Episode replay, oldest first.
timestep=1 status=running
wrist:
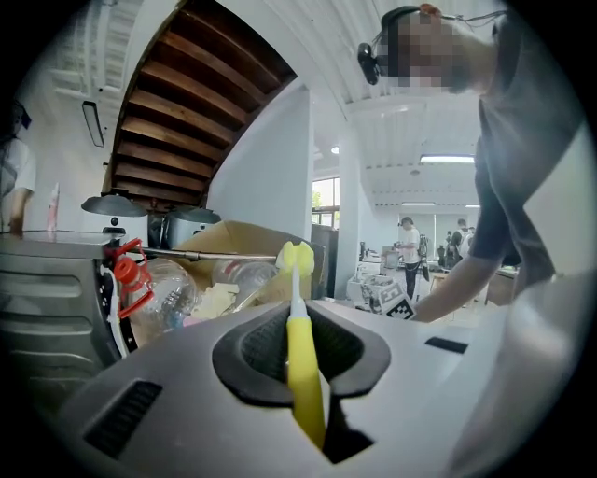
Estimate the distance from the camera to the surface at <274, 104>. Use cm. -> 127
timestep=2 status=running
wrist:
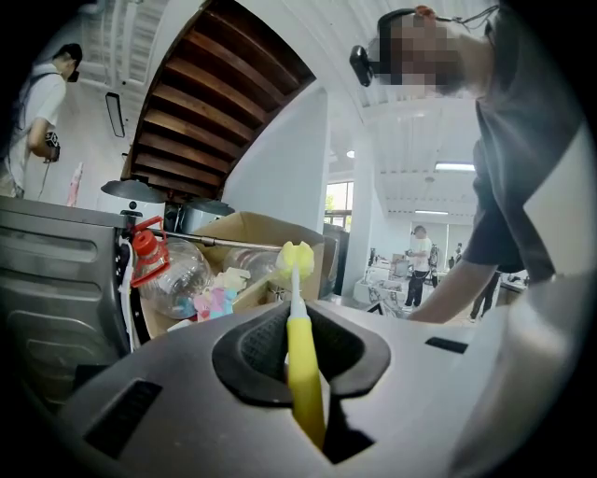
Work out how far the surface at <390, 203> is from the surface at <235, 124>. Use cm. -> 534
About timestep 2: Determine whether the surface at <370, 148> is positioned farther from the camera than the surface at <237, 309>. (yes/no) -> yes
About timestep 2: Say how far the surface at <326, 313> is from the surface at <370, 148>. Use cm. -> 216
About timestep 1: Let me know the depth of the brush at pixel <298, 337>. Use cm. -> 8
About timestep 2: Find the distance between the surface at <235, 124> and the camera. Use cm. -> 122
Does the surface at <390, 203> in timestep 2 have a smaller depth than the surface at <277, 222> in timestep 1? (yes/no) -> no
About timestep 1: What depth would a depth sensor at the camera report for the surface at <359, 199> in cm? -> 158
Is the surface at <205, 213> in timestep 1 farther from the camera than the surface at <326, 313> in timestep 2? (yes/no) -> yes
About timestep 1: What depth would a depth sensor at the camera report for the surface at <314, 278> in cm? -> 62
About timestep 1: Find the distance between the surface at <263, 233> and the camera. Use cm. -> 65
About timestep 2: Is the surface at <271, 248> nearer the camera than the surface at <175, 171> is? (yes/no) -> yes
